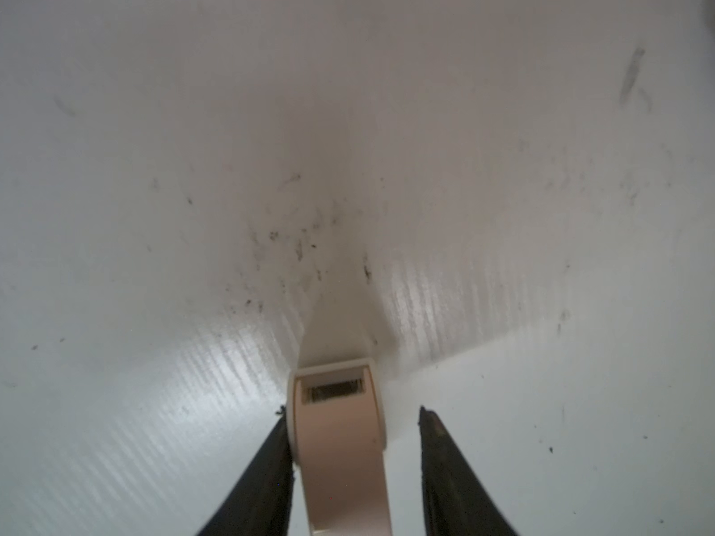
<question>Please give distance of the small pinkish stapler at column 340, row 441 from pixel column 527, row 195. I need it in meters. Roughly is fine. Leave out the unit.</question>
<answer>0.09</answer>
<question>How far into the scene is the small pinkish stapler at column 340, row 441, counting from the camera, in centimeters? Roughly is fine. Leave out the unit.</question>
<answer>8</answer>
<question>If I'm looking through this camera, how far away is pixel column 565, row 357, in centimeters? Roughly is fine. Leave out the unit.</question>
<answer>13</answer>
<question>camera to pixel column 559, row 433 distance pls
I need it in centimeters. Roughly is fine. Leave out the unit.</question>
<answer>14</answer>
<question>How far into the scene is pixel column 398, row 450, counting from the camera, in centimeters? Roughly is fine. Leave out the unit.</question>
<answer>13</answer>
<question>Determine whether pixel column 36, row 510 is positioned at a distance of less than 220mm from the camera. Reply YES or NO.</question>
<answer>YES</answer>
